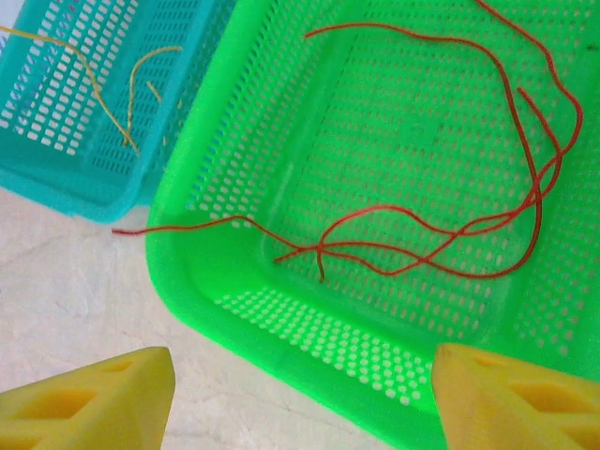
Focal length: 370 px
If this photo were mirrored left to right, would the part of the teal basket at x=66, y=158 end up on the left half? No.
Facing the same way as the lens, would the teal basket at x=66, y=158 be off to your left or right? Left.
